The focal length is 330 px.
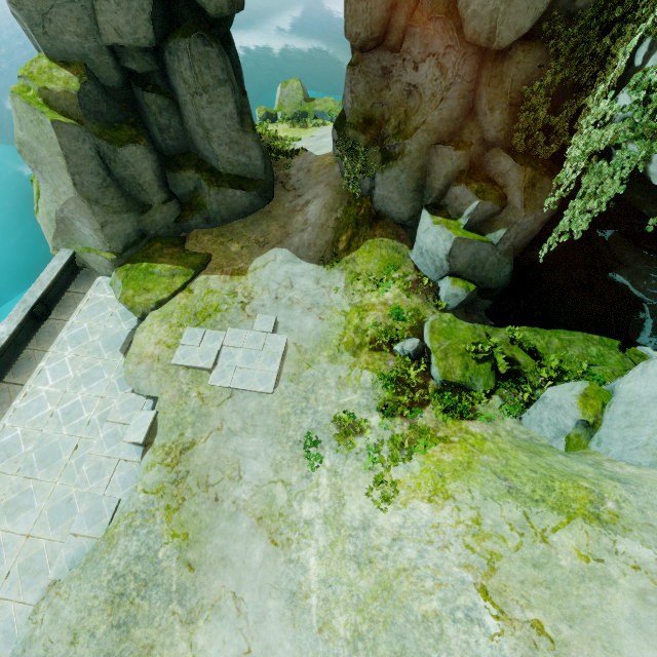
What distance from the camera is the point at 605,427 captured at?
7484 millimetres

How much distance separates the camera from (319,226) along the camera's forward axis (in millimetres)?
14750

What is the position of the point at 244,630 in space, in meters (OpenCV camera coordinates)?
(-2.07, 7.48, 8.12)

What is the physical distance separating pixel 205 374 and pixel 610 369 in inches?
549

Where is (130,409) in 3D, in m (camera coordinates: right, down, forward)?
(-7.19, 2.93, 11.95)

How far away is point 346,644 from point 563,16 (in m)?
15.9

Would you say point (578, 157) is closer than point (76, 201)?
Yes

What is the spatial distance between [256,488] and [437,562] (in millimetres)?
5577

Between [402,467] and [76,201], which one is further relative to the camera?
[76,201]

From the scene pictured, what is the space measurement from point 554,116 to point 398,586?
13.0m

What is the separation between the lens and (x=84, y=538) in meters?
9.88

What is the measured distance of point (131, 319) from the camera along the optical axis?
14148 millimetres

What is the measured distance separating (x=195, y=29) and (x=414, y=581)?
59.9 ft

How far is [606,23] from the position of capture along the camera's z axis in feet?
27.3

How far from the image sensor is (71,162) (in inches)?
485

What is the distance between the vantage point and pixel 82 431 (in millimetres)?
11688

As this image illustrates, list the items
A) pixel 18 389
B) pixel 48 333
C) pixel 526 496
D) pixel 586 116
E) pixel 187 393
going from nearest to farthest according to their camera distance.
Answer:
1. pixel 526 496
2. pixel 586 116
3. pixel 187 393
4. pixel 18 389
5. pixel 48 333

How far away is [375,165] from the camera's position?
11.9 m

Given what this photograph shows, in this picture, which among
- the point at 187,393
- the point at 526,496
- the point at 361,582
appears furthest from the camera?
the point at 187,393

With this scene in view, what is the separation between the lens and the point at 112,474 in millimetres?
10820

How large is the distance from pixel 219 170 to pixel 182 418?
11183mm

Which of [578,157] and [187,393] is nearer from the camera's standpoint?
[578,157]

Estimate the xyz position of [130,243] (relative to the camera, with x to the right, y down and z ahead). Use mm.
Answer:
(-9113, -3905, 15148)
